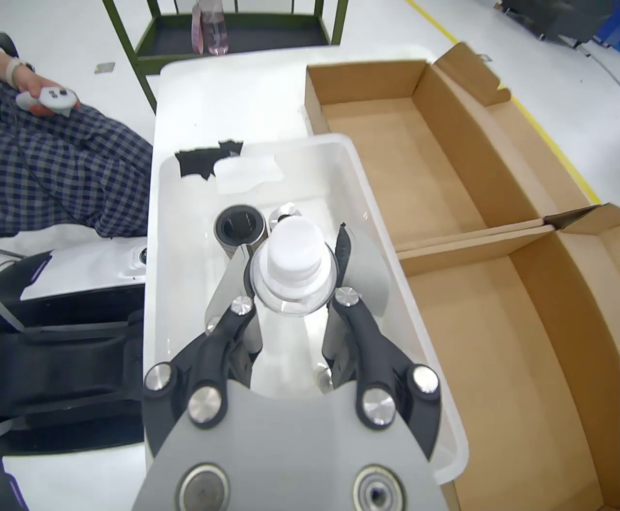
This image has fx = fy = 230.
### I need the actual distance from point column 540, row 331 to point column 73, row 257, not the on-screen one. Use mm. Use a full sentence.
The distance separating point column 540, row 331 and point column 73, row 257 is roughly 873 mm.

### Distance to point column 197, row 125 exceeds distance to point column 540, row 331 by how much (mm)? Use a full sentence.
The camera's distance to point column 197, row 125 is greater than its distance to point column 540, row 331 by 126 mm.

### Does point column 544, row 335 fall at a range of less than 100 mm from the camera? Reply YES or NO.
NO

